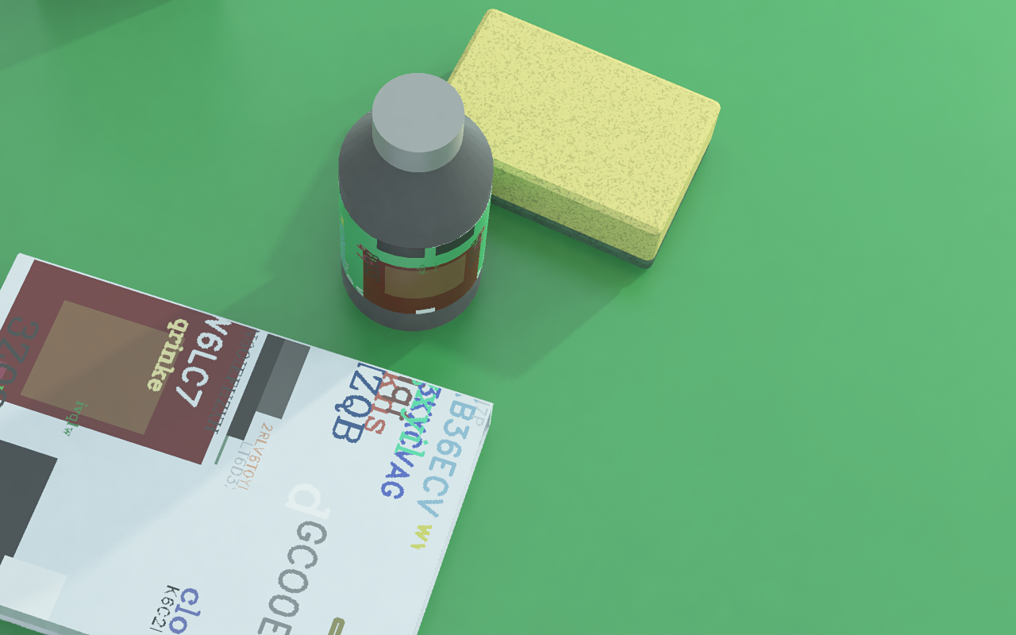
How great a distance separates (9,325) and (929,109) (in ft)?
1.20

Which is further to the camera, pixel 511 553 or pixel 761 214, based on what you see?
pixel 761 214

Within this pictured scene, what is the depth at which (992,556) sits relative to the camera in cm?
70.3

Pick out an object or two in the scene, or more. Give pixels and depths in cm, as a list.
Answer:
- sponge (582,136): 73.1 cm

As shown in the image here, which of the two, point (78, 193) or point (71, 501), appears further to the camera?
point (78, 193)

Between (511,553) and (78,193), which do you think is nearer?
(511,553)

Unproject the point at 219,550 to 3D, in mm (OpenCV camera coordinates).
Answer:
(-97, 79, 665)

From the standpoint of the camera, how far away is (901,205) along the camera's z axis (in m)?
0.76

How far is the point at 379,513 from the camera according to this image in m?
0.67

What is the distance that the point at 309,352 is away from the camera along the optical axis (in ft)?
2.29

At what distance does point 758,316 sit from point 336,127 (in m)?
0.18

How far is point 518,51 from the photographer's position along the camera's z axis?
74.5 centimetres

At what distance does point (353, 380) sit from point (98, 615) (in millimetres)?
119

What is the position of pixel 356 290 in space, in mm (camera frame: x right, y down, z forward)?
(-55, -10, 717)

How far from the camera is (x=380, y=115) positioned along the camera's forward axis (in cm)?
63.6

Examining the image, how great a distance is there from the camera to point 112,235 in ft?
2.41

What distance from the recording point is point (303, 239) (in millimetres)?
740

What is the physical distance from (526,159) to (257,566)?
180 mm
